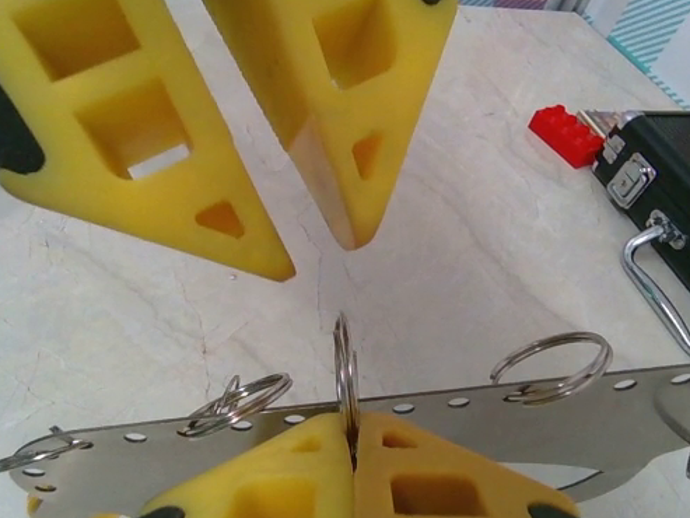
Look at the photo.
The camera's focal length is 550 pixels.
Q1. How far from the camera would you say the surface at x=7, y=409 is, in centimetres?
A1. 26.0 cm

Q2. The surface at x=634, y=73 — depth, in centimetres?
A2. 63.8 cm

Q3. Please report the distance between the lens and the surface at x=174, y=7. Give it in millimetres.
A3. 529 mm

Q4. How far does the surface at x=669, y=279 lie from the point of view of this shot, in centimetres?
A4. 41.1 cm

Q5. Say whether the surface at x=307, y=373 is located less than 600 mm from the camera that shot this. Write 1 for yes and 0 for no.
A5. 1

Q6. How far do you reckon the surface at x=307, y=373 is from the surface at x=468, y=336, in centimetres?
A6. 10.5 cm

